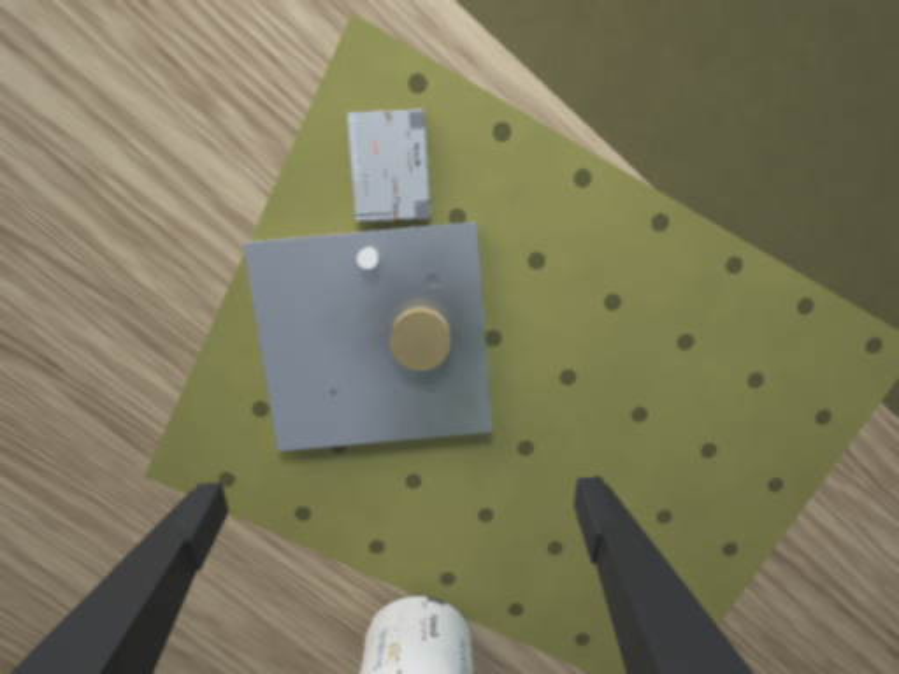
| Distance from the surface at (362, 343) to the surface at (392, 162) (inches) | 4 |
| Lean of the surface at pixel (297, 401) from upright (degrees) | 90 |
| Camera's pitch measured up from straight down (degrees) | 12 |
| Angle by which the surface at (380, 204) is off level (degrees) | 0 |
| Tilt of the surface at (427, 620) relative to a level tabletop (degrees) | 90 |
